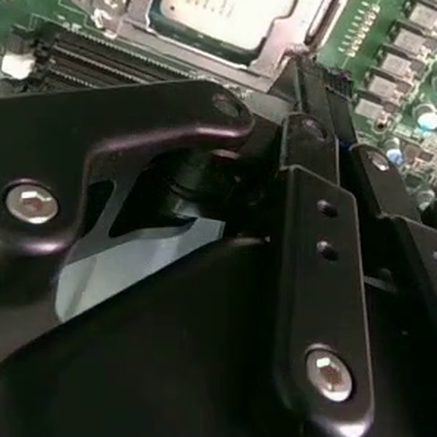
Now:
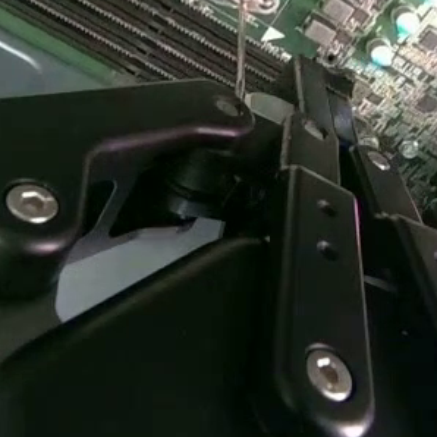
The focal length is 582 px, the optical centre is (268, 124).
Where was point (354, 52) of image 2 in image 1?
[401, 118]
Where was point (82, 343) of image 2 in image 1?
on the gripper
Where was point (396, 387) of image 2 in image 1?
on the gripper
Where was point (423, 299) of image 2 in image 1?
on the gripper
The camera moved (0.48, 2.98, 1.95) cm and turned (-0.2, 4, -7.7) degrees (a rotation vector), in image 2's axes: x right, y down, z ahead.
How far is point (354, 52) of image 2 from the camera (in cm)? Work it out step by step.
In image 1: (401, 118)
Lens distortion: small
Without the rotation = (401, 118) rotated by (0.2, -4, 7.7) degrees = (359, 131)
Shift in y = 131 - 52 = 79 px
Pixels from centre = 131 - 124 = 7 px
Depth = (focal length * move down - pixels from centre * move ahead) / shift = (582 * 2.98 - 7 * 1.95) / 79 = (1734.36 - 13.65) / 79 = 1720.71 / 79 = 21.8 cm
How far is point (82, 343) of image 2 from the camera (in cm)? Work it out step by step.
In image 1: it moves with the camera, so can't triangulate
Depth by eye ≈ 6.2 cm
